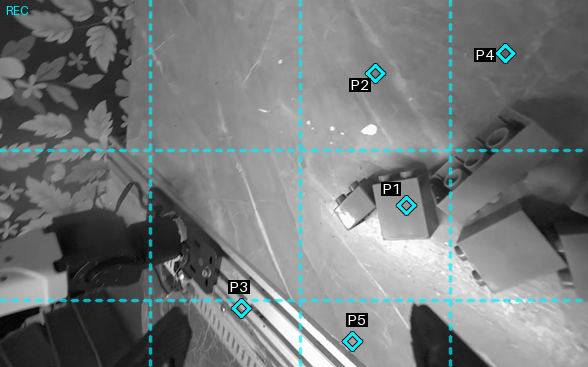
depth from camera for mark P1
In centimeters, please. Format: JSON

{"result_cm": 17.8}

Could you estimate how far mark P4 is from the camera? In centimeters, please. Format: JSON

{"result_cm": 16.0}

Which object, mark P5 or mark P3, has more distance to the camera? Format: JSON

{"result": "mark P3"}

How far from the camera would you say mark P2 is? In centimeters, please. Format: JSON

{"result_cm": 21.0}

